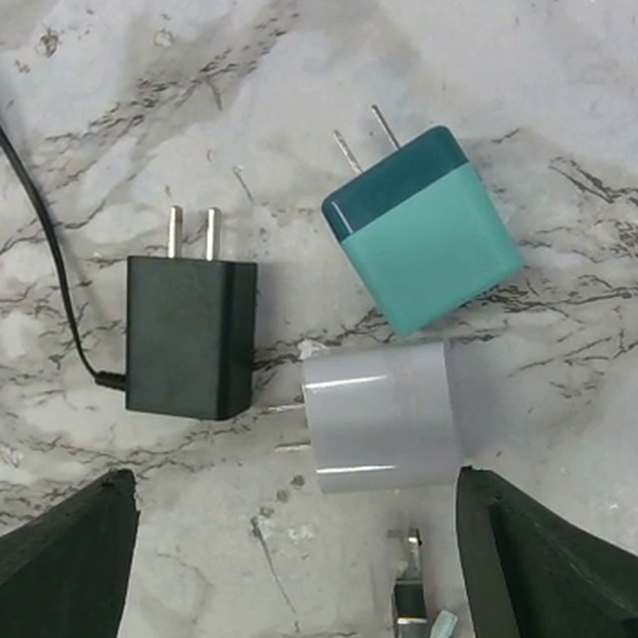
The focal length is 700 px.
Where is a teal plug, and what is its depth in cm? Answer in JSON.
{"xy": [419, 229], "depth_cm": 18.8}
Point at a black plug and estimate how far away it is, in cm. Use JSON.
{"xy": [188, 306], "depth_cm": 20.9}
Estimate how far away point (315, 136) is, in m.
0.217
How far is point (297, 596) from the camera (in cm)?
24.4
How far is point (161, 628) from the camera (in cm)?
25.9
